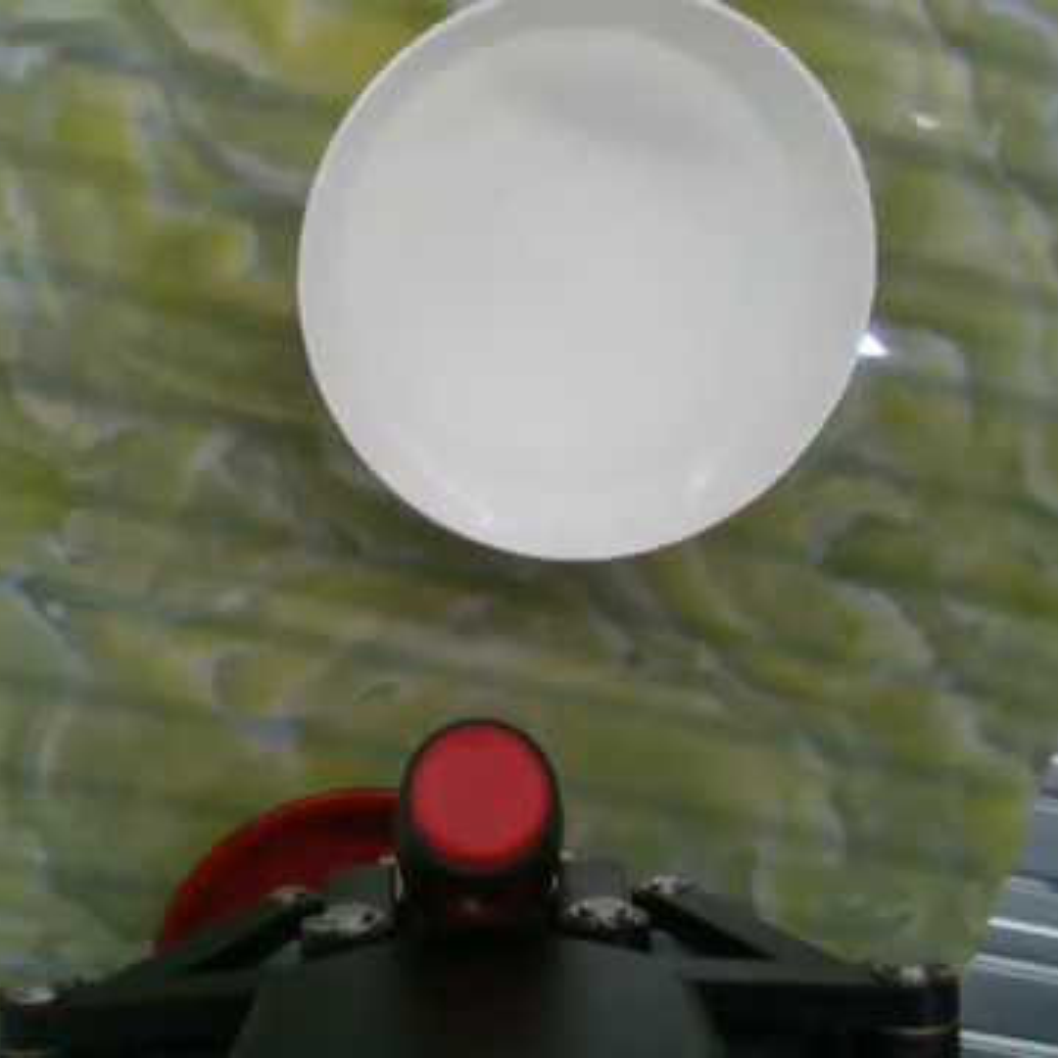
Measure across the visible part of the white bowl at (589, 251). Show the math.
Physical size ≈ 18.2 cm
Edges: (301, 279), (874, 279)
Size in the image = 874 - 301 = 573 px
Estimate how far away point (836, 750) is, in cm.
55.9
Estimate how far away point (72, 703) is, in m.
0.525
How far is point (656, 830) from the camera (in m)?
0.561
